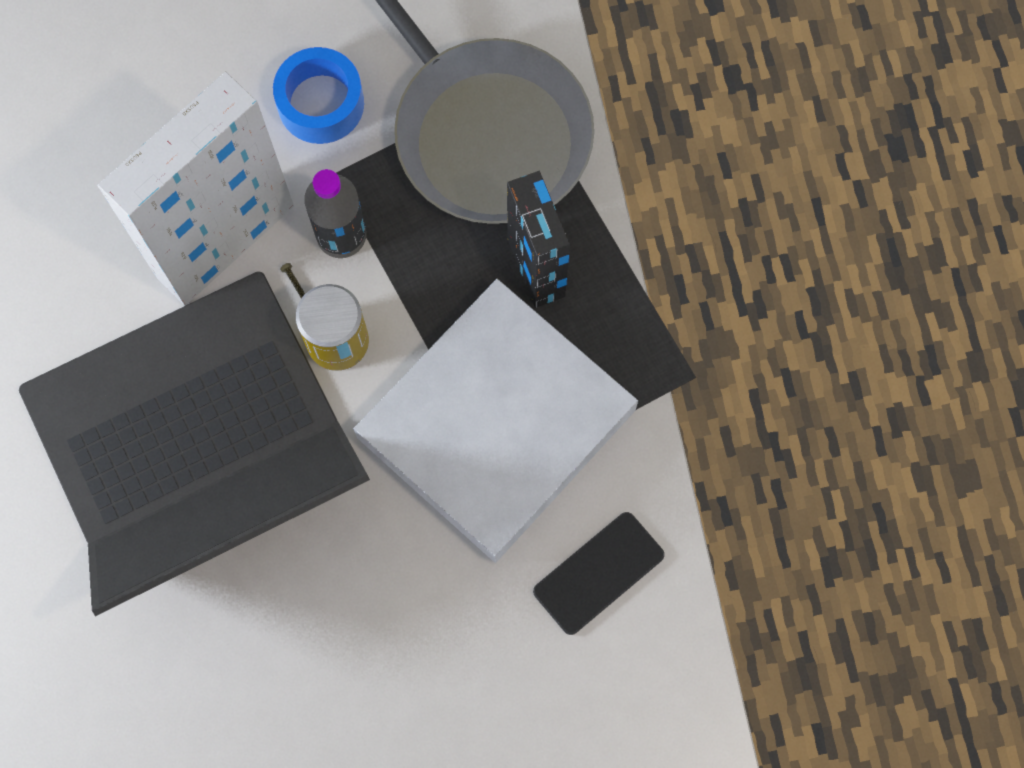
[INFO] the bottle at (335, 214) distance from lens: 1.91 meters
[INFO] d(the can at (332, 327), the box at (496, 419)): 0.21 meters
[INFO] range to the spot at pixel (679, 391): 2.86 meters
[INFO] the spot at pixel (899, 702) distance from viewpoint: 2.73 meters
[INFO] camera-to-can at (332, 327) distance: 1.90 meters
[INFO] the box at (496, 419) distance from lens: 1.93 meters
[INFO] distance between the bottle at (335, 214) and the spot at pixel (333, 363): 0.18 meters
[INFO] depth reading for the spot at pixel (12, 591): 1.94 meters
